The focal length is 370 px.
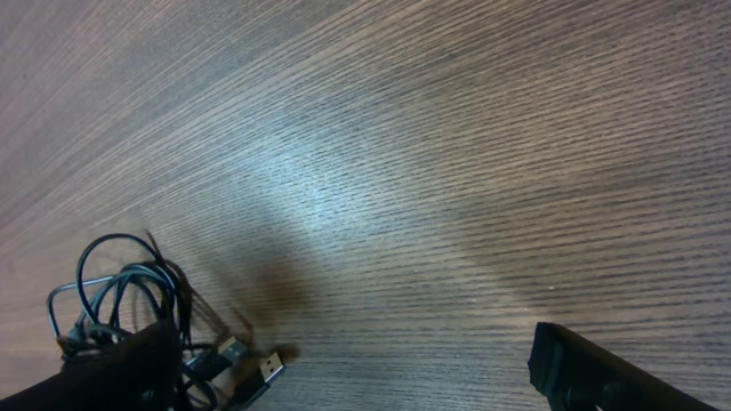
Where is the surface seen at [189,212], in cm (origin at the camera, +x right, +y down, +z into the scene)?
(-10.7, 0.5, 22.9)

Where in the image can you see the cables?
[114,280]

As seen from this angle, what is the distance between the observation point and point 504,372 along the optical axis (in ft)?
0.48

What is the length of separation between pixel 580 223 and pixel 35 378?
50.1 cm

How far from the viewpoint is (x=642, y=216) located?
0.12m

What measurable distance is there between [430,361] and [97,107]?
0.920ft

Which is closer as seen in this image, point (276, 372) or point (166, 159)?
point (276, 372)

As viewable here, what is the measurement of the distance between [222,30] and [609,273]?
21.2 centimetres

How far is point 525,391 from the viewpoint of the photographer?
144mm

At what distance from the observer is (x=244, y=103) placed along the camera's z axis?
0.646 ft

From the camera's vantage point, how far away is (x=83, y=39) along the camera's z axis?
0.26 m

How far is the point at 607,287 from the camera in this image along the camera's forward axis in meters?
0.13

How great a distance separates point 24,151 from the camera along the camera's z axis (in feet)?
1.08

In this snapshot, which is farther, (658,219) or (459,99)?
(459,99)

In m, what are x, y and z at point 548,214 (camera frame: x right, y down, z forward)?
(0.068, 0.003, 0.134)

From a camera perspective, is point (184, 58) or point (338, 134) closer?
point (338, 134)

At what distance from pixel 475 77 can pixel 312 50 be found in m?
0.08

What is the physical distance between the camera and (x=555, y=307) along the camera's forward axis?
0.14 meters
